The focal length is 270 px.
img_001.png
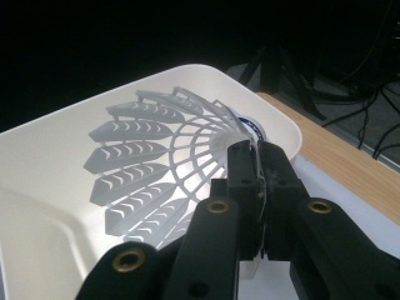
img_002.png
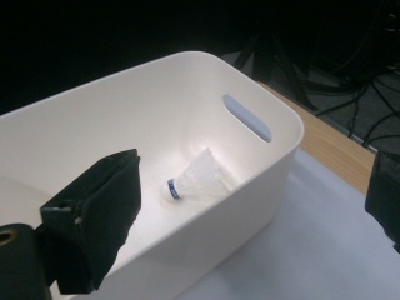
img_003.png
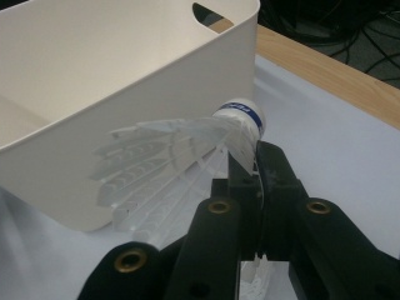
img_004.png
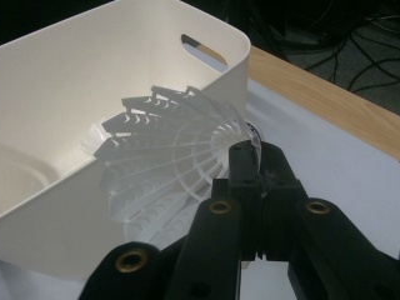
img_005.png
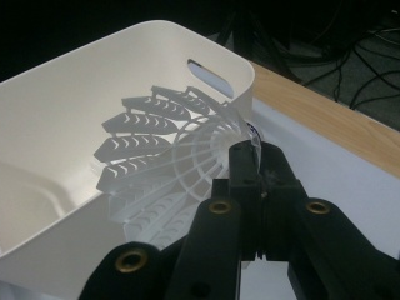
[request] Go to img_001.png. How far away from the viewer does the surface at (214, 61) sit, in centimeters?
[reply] 151.9
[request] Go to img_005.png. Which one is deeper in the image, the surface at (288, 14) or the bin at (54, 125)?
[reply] surface at (288, 14)
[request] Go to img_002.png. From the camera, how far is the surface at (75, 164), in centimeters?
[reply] 32.5
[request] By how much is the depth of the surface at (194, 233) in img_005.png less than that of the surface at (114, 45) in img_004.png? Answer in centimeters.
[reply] 27.2
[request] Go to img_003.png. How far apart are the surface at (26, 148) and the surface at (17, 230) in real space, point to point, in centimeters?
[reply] 17.6
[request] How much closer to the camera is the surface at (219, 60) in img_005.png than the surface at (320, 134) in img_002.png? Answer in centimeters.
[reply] 15.9
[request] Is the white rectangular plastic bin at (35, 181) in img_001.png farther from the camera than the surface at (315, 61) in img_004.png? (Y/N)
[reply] N
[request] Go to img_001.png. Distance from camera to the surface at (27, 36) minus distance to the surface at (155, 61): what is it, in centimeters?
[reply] -34.1
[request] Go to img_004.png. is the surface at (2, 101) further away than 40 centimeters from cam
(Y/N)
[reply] N
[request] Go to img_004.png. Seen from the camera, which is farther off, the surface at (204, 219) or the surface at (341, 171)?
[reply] surface at (341, 171)
